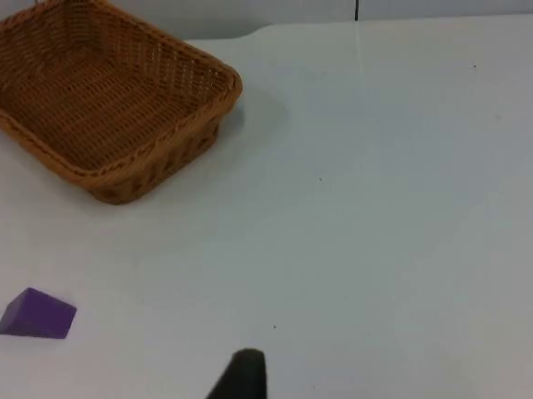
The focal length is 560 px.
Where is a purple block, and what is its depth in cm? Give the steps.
Location: (38, 315)
Endpoints: (29, 336), (48, 295)
Apparent size = √((48 - 29)² + (336 - 295)²) = 45 px
Actual size ≈ 3.3 cm
Depth = focal length × actual size / apparent size = 560 × 3.3 / 45 = 41.1 cm
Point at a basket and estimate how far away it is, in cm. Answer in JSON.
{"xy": [112, 100], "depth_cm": 62.2}
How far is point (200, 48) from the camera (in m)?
0.70
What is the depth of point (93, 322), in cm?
44.7
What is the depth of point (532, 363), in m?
0.41
